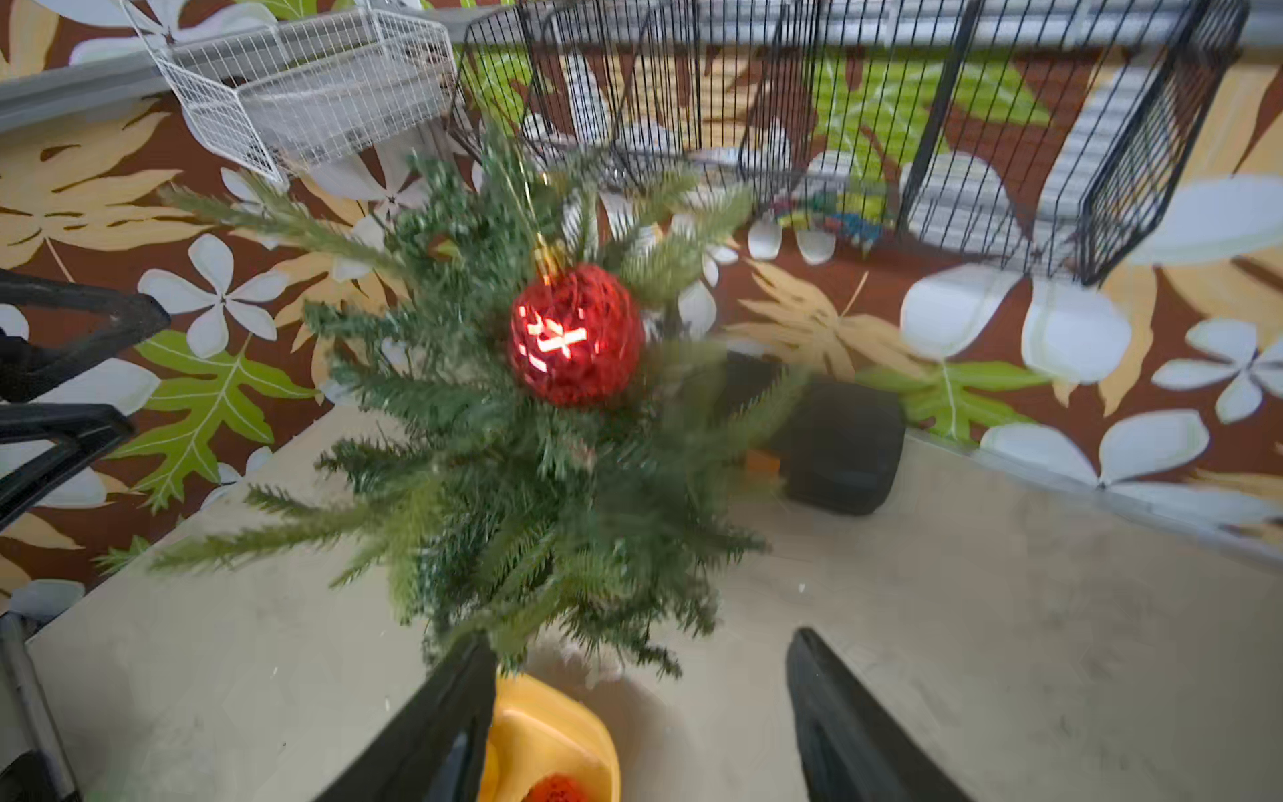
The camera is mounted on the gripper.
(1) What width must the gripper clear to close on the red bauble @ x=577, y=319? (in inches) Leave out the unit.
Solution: 2.1
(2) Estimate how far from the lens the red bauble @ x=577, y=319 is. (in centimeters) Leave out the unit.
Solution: 16.7
